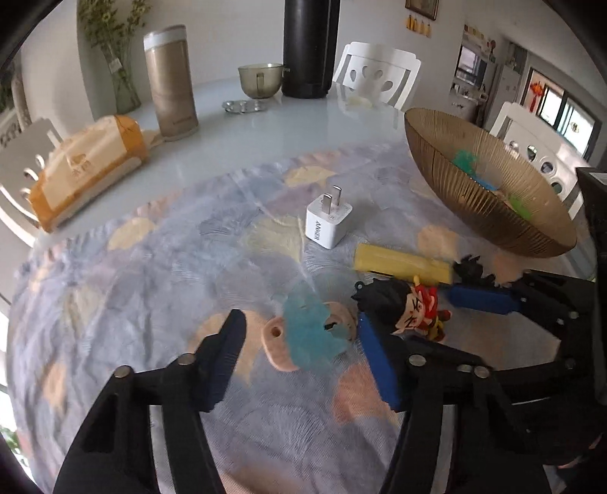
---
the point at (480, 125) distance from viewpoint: 2901 mm
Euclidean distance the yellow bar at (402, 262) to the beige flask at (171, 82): 381 mm
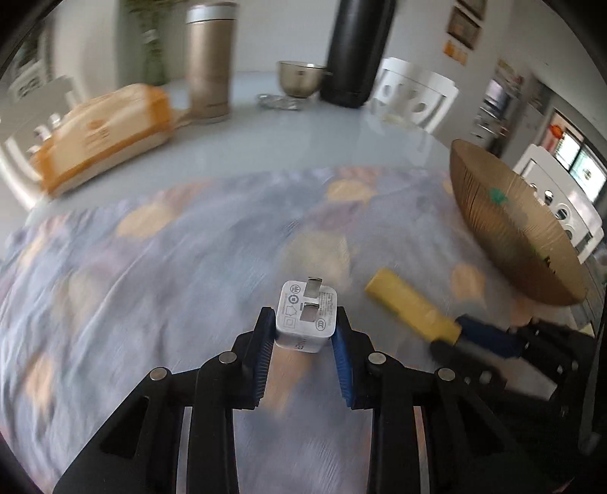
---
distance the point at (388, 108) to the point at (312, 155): 471 mm
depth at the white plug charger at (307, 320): 101 mm
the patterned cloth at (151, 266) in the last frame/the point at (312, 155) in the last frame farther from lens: The point at (312, 155) in the last frame
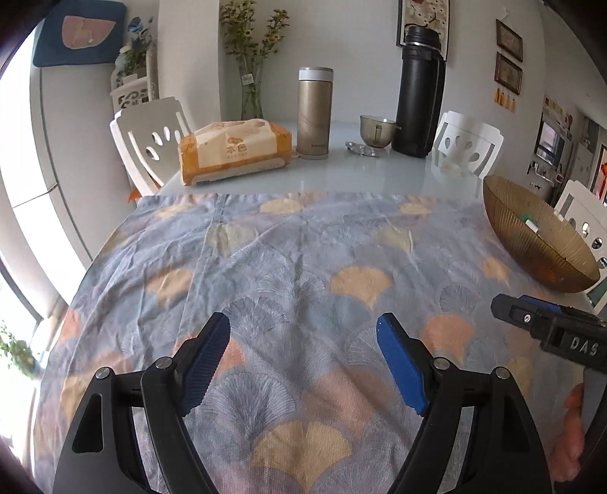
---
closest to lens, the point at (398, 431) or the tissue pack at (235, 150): The point at (398, 431)
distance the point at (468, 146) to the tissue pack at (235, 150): 816 mm
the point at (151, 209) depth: 285 mm
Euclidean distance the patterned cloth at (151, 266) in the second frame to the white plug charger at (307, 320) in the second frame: 113 mm
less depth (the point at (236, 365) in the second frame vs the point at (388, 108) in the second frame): The point at (236, 365) in the second frame
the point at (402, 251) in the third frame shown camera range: 236 mm
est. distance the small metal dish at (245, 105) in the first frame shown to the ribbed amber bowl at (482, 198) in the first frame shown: 436 mm
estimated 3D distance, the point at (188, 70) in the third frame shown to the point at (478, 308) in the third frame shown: 952 mm
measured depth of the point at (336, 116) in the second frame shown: 378 mm
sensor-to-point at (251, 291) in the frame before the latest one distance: 142 mm
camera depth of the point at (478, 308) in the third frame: 176 mm
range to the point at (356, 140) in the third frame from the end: 306 mm
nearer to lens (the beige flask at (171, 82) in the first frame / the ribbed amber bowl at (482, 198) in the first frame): The ribbed amber bowl
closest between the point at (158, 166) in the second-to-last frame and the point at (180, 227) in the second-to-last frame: The point at (180, 227) in the second-to-last frame
